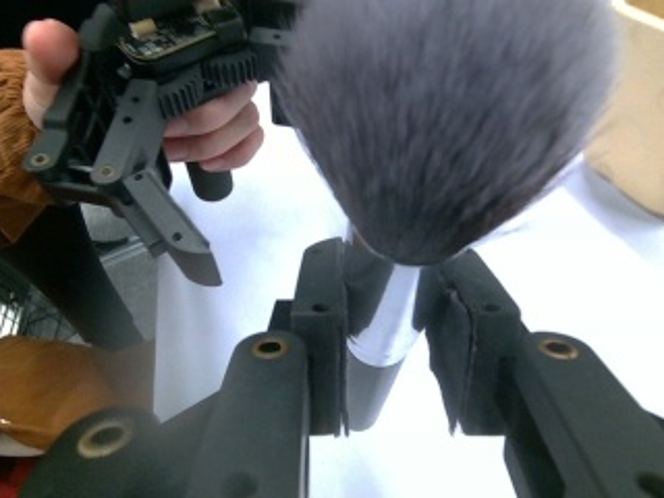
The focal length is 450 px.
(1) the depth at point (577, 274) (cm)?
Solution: Somewhere near 25.0 centimetres.
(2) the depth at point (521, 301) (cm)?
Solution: Somewhere near 24.9 centimetres.
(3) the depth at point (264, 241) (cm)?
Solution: Somewhere near 33.5 centimetres.
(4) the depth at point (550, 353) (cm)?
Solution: Somewhere near 6.7 centimetres.
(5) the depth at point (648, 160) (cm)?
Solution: Somewhere near 23.8 centimetres.
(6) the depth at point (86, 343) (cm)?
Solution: Somewhere near 56.4 centimetres.
